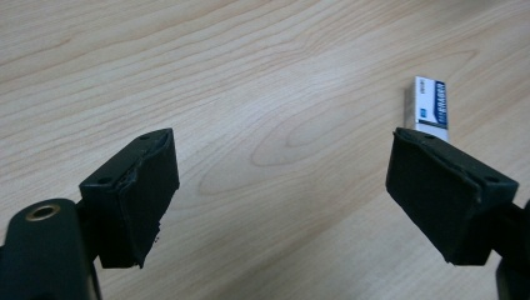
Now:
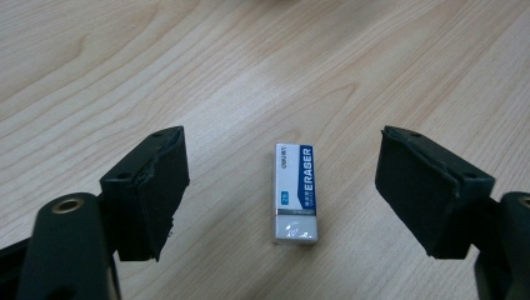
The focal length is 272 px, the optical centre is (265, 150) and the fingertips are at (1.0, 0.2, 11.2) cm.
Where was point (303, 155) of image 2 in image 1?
[437, 88]
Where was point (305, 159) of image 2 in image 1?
[439, 91]
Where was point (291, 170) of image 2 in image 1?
[429, 96]
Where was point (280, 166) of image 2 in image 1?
[420, 92]
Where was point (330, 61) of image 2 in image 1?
[455, 30]
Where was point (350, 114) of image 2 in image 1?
[471, 72]
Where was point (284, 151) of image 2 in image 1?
[422, 82]
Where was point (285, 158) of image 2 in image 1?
[424, 87]
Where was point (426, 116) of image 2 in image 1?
out of view
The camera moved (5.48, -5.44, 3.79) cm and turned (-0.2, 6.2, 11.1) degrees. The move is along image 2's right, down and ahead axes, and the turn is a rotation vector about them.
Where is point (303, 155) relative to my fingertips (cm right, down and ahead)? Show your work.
Match in image 1: (437, 88)
Lens distortion: small
Without the rotation = (437, 88) rotated by (0.2, -6.2, -11.1) degrees = (385, 63)
Parallax in y = 63 − 155 = -92 px
Pixels from centre = 63 − 150 = -87 px
Depth = (focal length × move down − pixels from centre × move ahead) / parallax = (272 × (-5.44) − (-87) × 3.79) / (-92) = (-1479.68 − (-329.73)) / (-92) = -1149.95 / (-92) = 12.5 cm
Right of the camera = (x − centre x) × depth / focal length = (303 − 265) × 12.5 / 272 = 1.7 cm
Down from the camera = (y − centre y) × depth / focal length = (155 − 150) × 12.5 / 272 = 0.2 cm
Offset = (right, down, depth) − fingertips = (1.7, 0.2, 12.5) − (1.0, 0.2, 11.2) = (0.7, 0.0, 1.3) cm
If I closed now, would that point be between the fingertips? maybe
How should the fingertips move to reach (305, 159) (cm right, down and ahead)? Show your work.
Match in image 1: (439, 91)
Lens distortion: small
Without the rotation = (439, 91) rotated by (0.2, -6.2, -11.1) degrees = (387, 66)
Parallax in y = 66 − 159 = -93 px
Pixels from centre = 66 − 150 = -84 px
Depth = (focal length × move down − pixels from centre × move ahead) / parallax = (272 × (-5.44) − (-84) × 3.79) / (-93) = (-1479.68 − (-318.36)) / (-93) = -1161.32 / (-93) = 12.5 cm
Right of the camera = (x − centre x) × depth / focal length = (305 − 265) × 12.5 / 272 = 1.8 cm
Down from the camera = (y − centre y) × depth / focal length = (159 − 150) × 12.5 / 272 = 0.4 cm
Offset = (right, down, depth) − fingertips = (1.8, 0.4, 12.5) − (1.0, 0.2, 11.2) = (0.8, 0.2, 1.3) cm
If I closed now, would that point be between the fingertips? maybe
